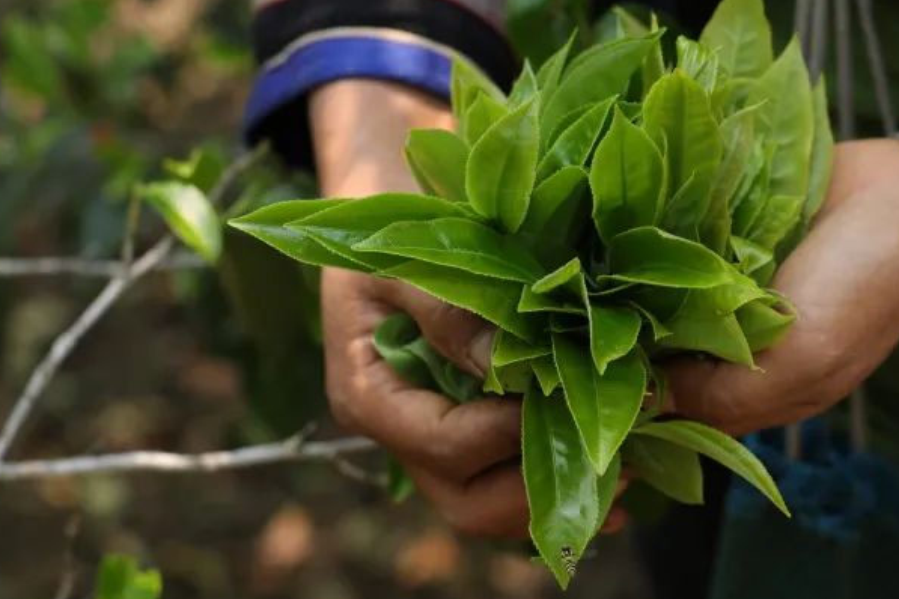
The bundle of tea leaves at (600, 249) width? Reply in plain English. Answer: I'd say 143 mm.
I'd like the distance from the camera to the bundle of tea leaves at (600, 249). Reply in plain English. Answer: 697 mm or so.
